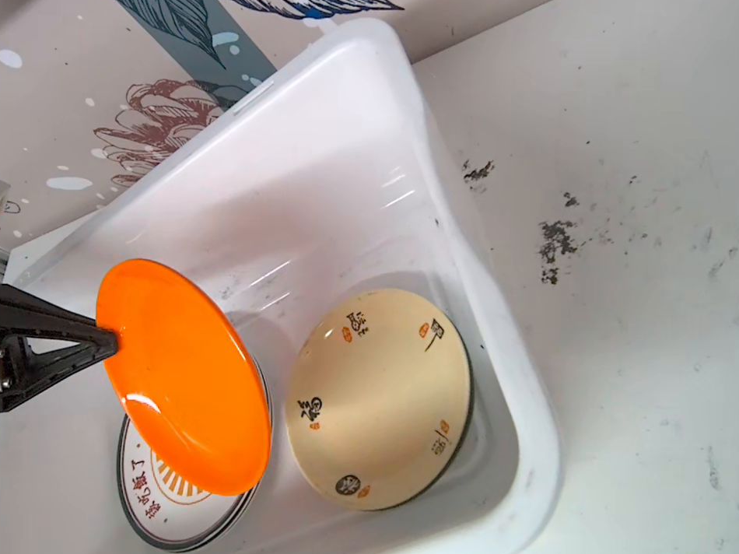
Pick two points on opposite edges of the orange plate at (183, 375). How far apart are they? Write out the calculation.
Physical span ≈ 15.0 cm
Opposite edges: (117, 265), (250, 488)
Span in pixels = √((250 - 117)² + (488 - 265)²) = 260 px
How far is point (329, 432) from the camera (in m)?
0.41
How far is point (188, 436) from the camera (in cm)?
35.1
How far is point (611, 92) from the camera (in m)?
0.39
